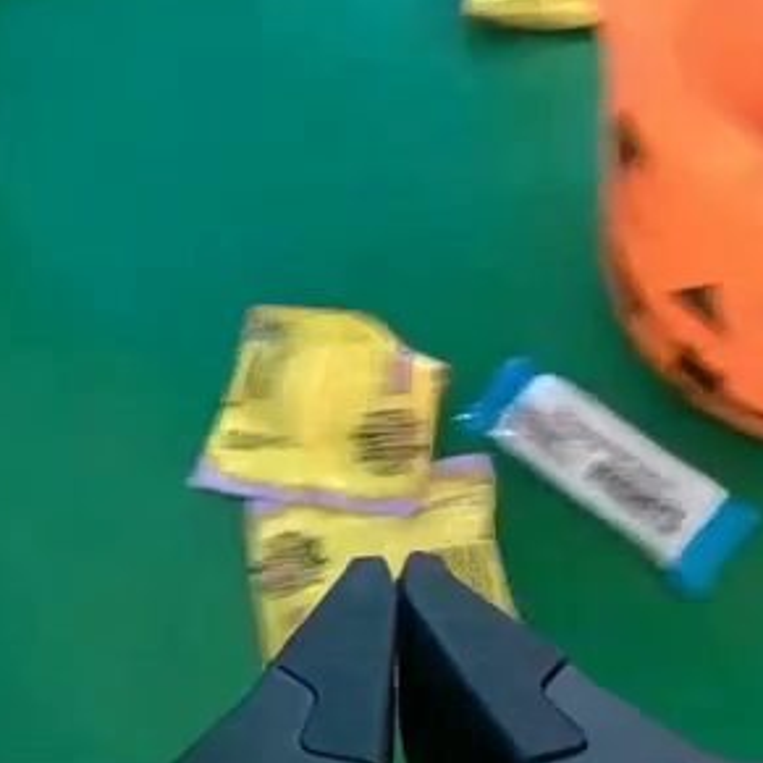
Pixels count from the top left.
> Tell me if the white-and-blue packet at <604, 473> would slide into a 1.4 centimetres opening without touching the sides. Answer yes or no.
no
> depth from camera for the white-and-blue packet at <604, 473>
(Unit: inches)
around 10.8 inches
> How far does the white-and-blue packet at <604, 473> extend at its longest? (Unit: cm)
around 9.4 centimetres
